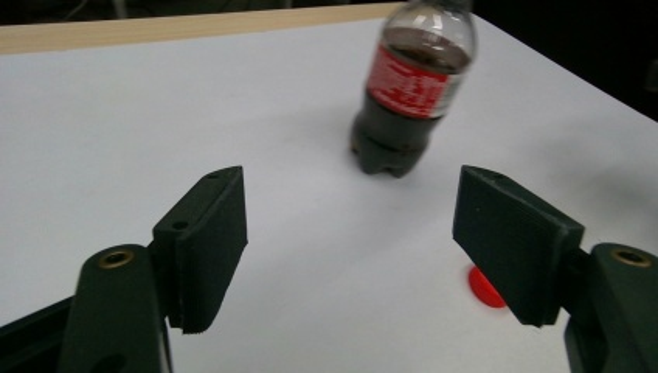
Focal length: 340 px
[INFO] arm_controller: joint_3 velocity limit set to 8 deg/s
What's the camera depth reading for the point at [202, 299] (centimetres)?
about 7.4 cm

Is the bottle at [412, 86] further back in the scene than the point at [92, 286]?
yep

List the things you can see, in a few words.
Gripper jaws, bottle, red round object, white tabletop

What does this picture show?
An open black gripper is over a white tabletop, with a plastic bottle of dark drink and a small round red object in view.

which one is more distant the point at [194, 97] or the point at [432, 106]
the point at [194, 97]

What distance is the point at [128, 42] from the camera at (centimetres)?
about 34.4 cm

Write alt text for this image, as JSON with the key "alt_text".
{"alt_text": "View between two black gripper jaws of a red-labelled drink bottle and a small red object on a white table"}

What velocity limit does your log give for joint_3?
The log gives a velocity limit of 8 deg/s for joint_3.

